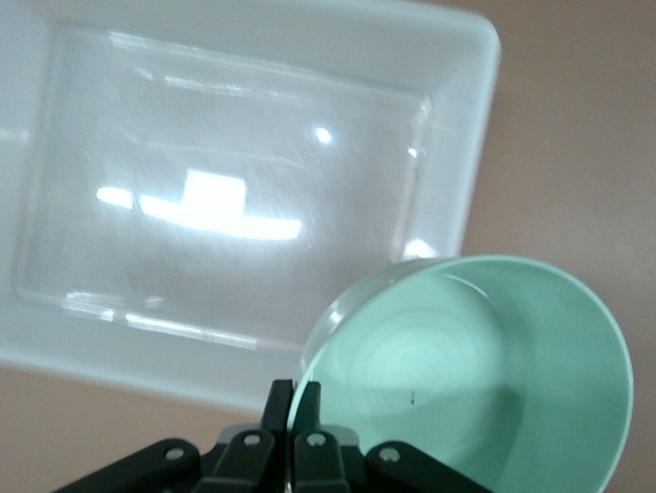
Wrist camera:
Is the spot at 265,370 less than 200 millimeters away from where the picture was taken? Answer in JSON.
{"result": false}
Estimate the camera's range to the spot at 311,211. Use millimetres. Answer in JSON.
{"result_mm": 343}
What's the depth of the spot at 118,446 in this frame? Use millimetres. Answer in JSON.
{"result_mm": 343}
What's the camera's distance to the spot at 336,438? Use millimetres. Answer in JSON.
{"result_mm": 119}
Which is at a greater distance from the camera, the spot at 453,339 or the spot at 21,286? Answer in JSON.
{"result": "spot at 21,286"}
